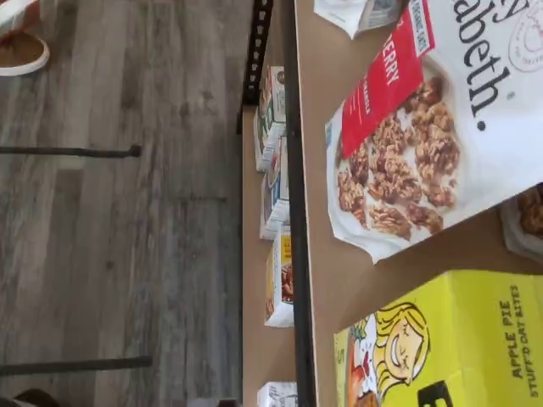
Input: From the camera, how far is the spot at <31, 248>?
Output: 105.6 centimetres
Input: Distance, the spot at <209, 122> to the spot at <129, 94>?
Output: 20.4 centimetres
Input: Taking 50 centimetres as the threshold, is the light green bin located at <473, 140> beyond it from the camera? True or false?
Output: No light green bin in view, so I can't say.
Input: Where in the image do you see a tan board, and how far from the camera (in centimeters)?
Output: <339, 271>, 35.7 centimetres
